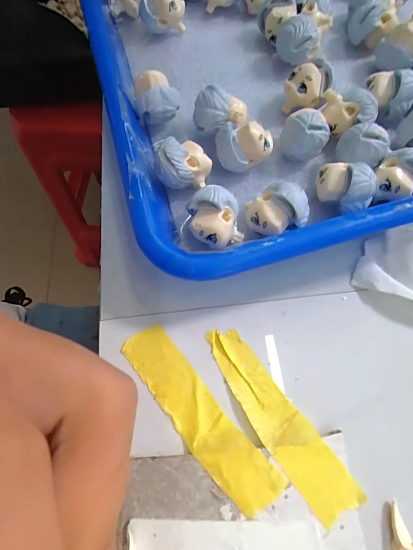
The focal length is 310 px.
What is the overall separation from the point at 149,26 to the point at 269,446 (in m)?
0.255

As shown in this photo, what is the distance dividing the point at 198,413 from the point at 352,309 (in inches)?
3.40

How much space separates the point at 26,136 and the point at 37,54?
0.136 meters

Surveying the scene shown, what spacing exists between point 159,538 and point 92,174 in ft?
2.065

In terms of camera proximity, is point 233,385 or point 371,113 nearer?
point 233,385

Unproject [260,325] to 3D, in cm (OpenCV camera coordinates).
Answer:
(2.6, 2.4, 14.5)

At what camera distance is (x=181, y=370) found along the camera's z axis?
0.137 metres

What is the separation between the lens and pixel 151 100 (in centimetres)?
15.8

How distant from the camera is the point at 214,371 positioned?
0.137 m

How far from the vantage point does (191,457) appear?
0.401ft

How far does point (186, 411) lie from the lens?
0.131 meters

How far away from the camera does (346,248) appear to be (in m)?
0.156

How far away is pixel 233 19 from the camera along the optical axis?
21.6cm

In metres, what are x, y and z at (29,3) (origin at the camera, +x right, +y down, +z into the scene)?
(-0.305, -0.470, 0.529)

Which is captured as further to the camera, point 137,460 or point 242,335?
point 242,335

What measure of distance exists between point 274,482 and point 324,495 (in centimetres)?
1.9

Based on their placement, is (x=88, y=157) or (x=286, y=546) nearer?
(x=286, y=546)

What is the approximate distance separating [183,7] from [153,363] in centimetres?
21.8

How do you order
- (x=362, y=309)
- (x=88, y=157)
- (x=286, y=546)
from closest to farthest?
(x=286, y=546)
(x=362, y=309)
(x=88, y=157)

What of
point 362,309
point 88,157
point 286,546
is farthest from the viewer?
point 88,157

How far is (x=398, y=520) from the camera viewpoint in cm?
11.5

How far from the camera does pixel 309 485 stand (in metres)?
0.118

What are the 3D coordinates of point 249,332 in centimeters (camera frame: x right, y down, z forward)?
(2.0, 2.7, 14.4)
